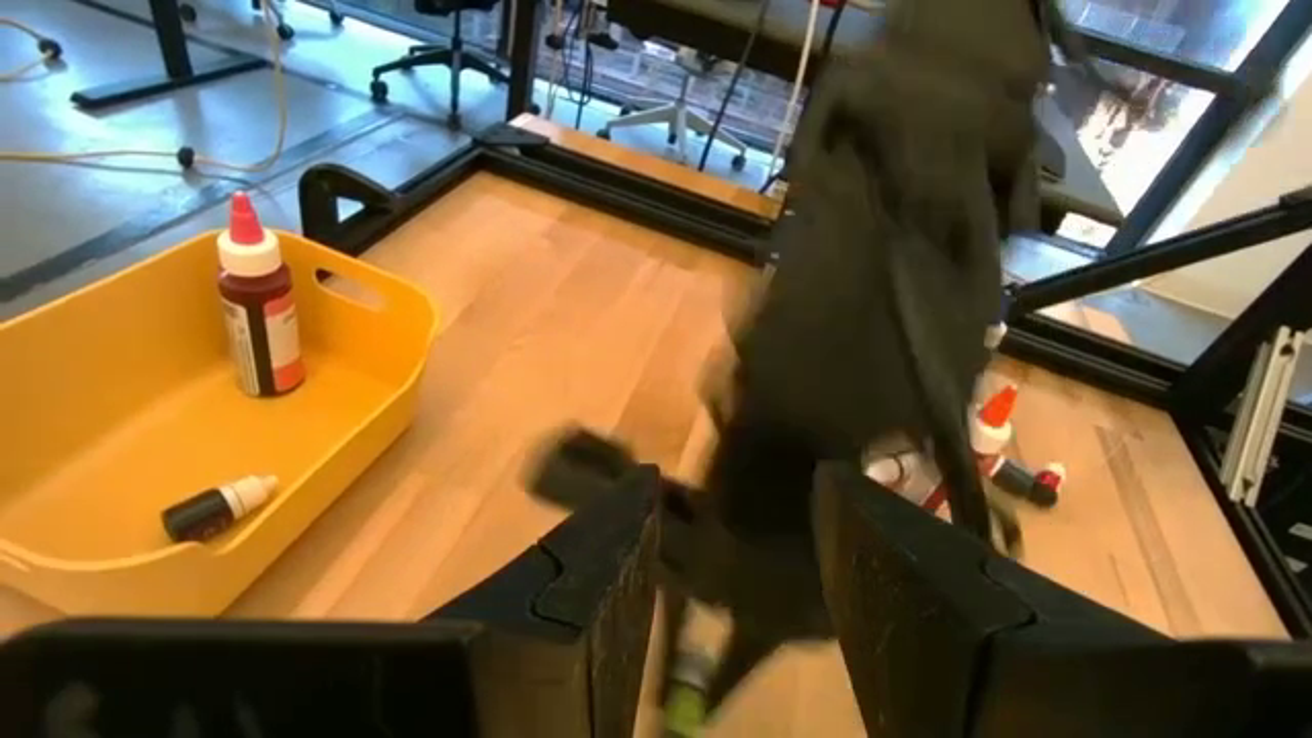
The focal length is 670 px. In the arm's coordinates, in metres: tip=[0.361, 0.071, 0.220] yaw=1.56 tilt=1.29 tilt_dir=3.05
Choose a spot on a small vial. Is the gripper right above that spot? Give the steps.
Small vial: pixel (201, 515)
Where the gripper would land: below the image
Gap right in the image ≈ -0.178 m
Gap up in the image ≈ 0.130 m
Image right, in the arm's axes = (cos(yaw), sin(yaw)) = (cos(1.56), sin(1.56)) = (0.011, 1.000)
Image up, in the arm's axes = (-sin(yaw), cos(yaw)) = (-1.000, 0.011)
Move = gap right × image right + gap up × image up = -0.178 × (0.011, 1.000) + 0.130 × (-1.000, 0.011) = (-0.132, -0.177) m
Goal = tip + move = (0.361, 0.071) + (-0.132, -0.177) = (0.229, -0.106) m
Distance to move = √((-0.132)² + (-0.177)²) = 0.221 m
Lined up (within 0.02 m)? 0.221 ≥ 0.02, so no
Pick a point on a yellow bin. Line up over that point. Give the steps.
Yellow bin: pixel (134, 429)
Where the gripper would land: below the image
Gap right in the image ≈ -0.240 m
Gap up in the image ≈ 0.182 m
Image right, in the arm's axes = (cos(yaw), sin(yaw)) = (cos(1.56), sin(1.56)) = (0.011, 1.000)
Image up, in the arm's axes = (-sin(yaw), cos(yaw)) = (-1.000, 0.011)
Move = gap right × image right + gap up × image up = -0.240 × (0.011, 1.000) + 0.182 × (-1.000, 0.011) = (-0.185, -0.238) m
Goal = tip + move = (0.361, 0.071) + (-0.185, -0.238) = (0.176, -0.167) m
Distance to move = √((-0.185)² + (-0.238)²) = 0.301 m
Already lined up (within 0.02 m)? 0.301 ≥ 0.02, so no
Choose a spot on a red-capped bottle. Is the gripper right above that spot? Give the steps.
Red-capped bottle: pixel (261, 331)
Where the gripper would land: below the image
Gap right in the image ≈ -0.193 m
Gap up in the image ≈ 0.228 m
Image right, in the arm's axes = (cos(yaw), sin(yaw)) = (cos(1.56), sin(1.56)) = (0.011, 1.000)
Image up, in the arm's axes = (-sin(yaw), cos(yaw)) = (-1.000, 0.011)
Move = gap right × image right + gap up × image up = -0.193 × (0.011, 1.000) + 0.228 × (-1.000, 0.011) = (-0.230, -0.190) m
Goal = tip + move = (0.361, 0.071) + (-0.230, -0.190) = (0.131, -0.119) m
Distance to move = √((-0.230)² + (-0.190)²) = 0.298 m
Lined up (within 0.02 m)? 0.298 ≥ 0.02, so no
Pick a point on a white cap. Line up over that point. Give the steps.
White cap: pixel (249, 493)
Where the gripper would land: below the image
Gap right in the image ≈ -0.167 m
Gap up in the image ≈ 0.149 m
Image right, in the arm's axes = (cos(yaw), sin(yaw)) = (cos(1.56), sin(1.56)) = (0.011, 1.000)
Image up, in the arm's axes = (-sin(yaw), cos(yaw)) = (-1.000, 0.011)
Move = gap right × image right + gap up × image up = -0.167 × (0.011, 1.000) + 0.149 × (-1.000, 0.011) = (-0.151, -0.165) m
Goal = tip + move = (0.361, 0.071) + (-0.151, -0.165) = (0.210, -0.094) m
Distance to move = √((-0.151)² + (-0.165)²) = 0.224 m
Already lined up (within 0.02 m)? 0.224 ≥ 0.02, so no
